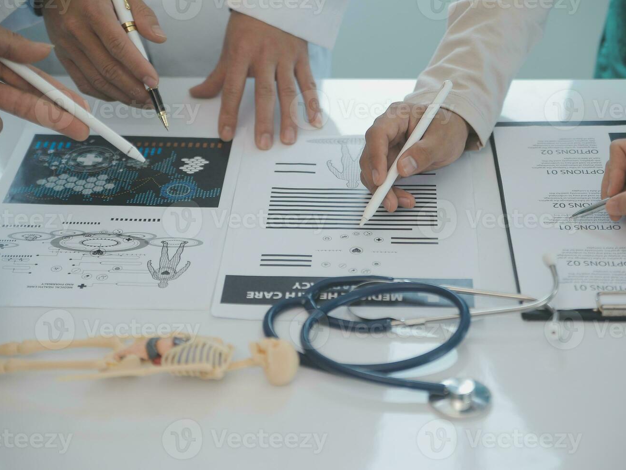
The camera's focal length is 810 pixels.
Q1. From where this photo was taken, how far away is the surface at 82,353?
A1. Approx. 76.3 cm.

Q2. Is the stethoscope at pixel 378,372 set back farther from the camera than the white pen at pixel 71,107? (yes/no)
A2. No.

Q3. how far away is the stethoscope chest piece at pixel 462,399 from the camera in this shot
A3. Approx. 71.9 cm.

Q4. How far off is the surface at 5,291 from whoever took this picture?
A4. Approx. 82.0 cm.

